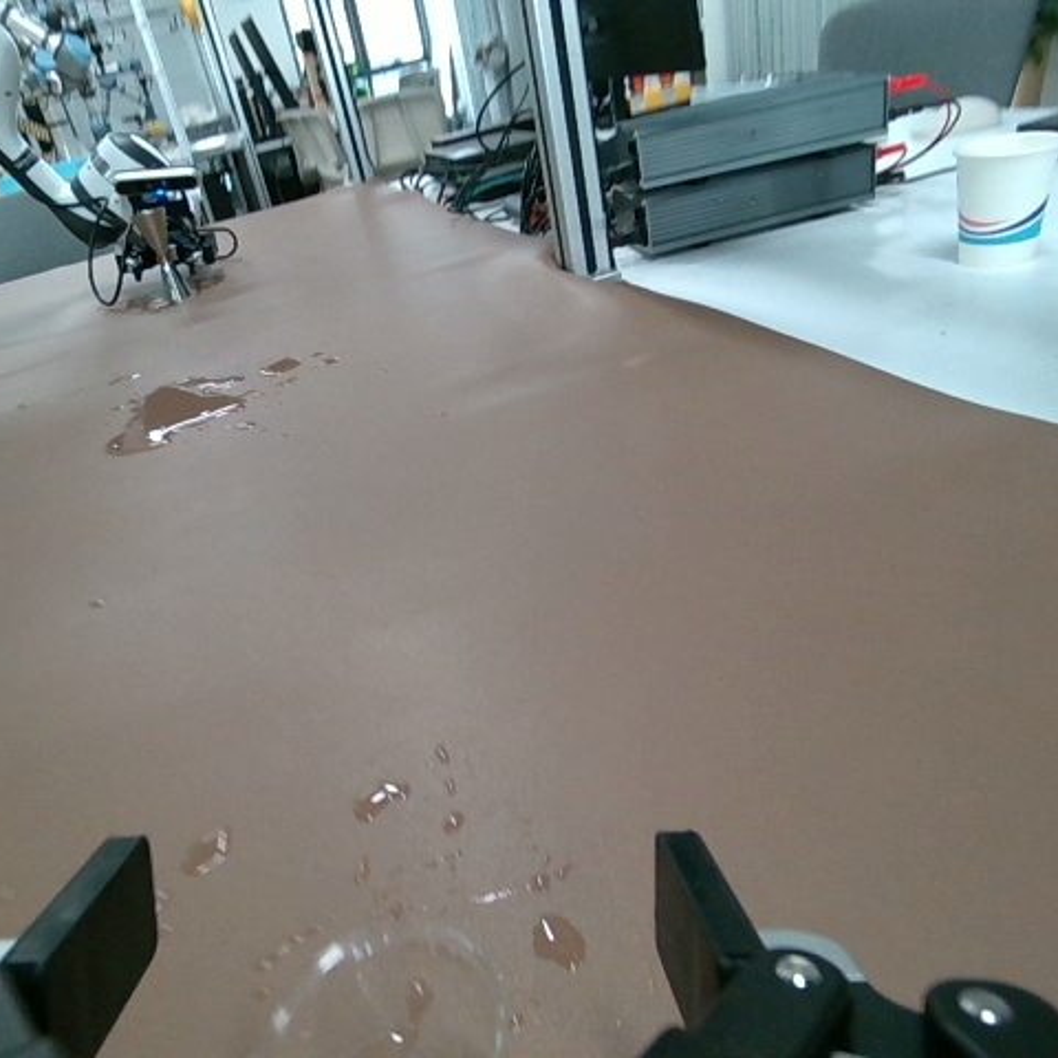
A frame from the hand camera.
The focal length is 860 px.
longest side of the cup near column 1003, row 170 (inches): 3.8
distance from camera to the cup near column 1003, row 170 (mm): 608
